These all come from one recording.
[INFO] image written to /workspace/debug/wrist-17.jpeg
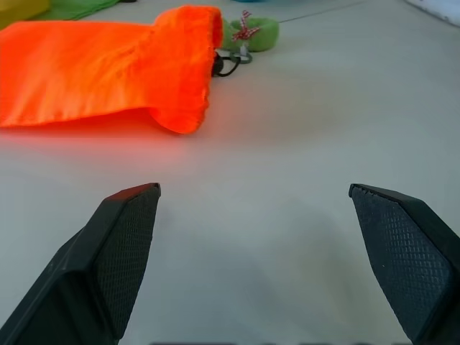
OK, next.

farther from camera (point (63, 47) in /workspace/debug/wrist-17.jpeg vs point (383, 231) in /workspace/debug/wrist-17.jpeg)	point (63, 47) in /workspace/debug/wrist-17.jpeg
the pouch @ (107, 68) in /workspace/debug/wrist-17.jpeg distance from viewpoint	18 centimetres
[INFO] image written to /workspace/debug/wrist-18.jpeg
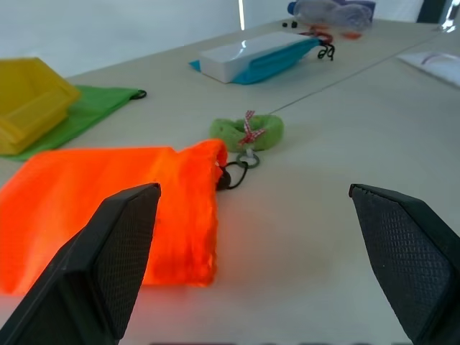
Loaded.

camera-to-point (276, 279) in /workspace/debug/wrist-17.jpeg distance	11 centimetres
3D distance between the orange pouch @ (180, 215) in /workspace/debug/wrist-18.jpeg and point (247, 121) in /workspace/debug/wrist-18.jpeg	16 centimetres
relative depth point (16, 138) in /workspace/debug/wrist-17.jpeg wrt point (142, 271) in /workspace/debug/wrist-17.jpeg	10 centimetres
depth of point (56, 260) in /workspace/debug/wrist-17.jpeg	6 centimetres
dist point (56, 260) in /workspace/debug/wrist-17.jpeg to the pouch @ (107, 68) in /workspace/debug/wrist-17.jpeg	15 centimetres
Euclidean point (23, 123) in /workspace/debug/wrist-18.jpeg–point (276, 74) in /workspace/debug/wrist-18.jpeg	37 centimetres
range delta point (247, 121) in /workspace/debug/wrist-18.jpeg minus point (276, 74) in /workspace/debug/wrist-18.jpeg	-19 centimetres
